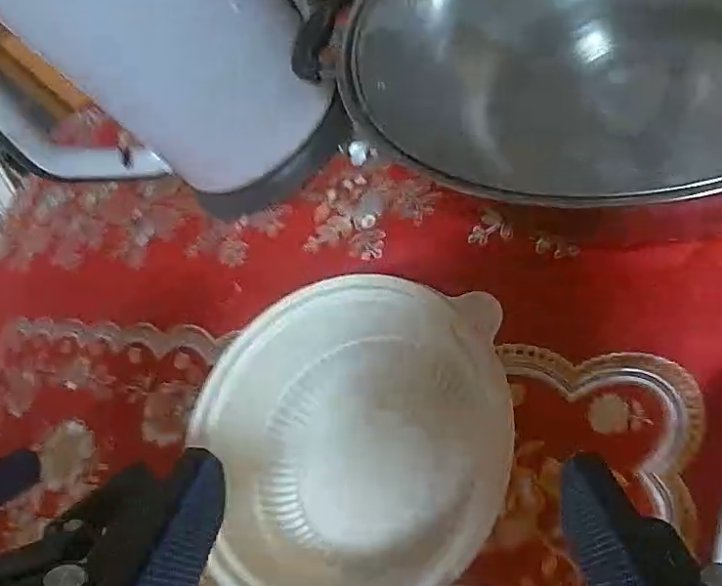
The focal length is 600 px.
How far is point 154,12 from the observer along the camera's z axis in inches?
10.84

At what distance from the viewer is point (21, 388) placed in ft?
1.482

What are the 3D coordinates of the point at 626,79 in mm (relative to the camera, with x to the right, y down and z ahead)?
(146, -119, 295)

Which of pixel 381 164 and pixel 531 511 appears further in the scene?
pixel 381 164

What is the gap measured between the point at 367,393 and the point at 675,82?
230mm

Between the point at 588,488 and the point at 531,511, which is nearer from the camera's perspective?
the point at 588,488

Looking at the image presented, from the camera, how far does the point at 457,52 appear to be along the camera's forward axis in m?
0.312

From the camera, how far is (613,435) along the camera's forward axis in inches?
8.63

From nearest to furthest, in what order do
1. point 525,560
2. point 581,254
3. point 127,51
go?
point 525,560
point 581,254
point 127,51

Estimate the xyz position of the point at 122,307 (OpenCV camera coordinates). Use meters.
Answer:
(-0.176, 0.010, 0.421)

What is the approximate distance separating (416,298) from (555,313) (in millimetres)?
66

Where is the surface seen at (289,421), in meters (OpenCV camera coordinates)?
(-0.035, 0.063, 0.290)

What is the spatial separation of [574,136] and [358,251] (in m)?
0.133

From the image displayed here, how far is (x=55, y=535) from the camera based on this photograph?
0.161 meters

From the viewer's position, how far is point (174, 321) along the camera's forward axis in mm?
381

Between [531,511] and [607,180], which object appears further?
[607,180]

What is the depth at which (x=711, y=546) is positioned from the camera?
0.588 ft

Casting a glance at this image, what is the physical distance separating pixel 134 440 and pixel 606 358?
0.911 feet

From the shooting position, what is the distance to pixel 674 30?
274 millimetres

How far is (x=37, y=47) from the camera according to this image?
284 mm

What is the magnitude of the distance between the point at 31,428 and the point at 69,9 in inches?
12.52

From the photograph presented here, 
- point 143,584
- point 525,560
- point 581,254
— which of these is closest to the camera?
point 143,584

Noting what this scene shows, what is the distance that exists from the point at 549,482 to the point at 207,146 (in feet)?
0.889
